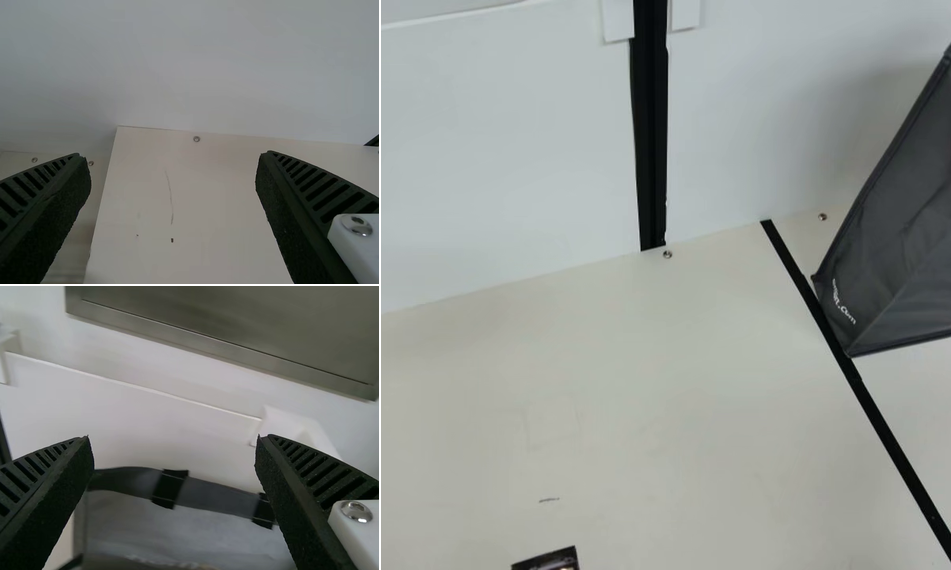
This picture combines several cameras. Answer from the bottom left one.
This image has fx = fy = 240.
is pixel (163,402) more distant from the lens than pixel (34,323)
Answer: No.
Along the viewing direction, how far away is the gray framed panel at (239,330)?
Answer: About 446 mm.
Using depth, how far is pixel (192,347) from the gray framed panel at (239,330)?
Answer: About 94 mm.
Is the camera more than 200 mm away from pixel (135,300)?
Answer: Yes.
